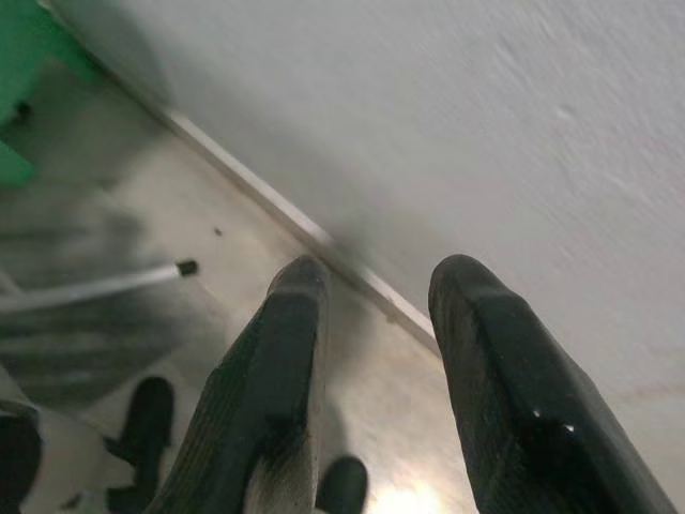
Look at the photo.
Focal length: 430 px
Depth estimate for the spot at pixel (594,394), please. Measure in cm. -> 6.2 centimetres or so.
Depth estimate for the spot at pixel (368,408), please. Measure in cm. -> 65.2 centimetres or so.
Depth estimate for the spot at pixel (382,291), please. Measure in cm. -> 59.4 centimetres or so.
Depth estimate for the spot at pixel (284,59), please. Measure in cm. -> 31.4 centimetres or so.
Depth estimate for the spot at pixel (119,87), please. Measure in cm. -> 90.0 centimetres or so.
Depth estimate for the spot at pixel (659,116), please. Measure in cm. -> 15.7 centimetres or so.
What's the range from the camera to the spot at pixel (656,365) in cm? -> Maybe 27.3 centimetres.
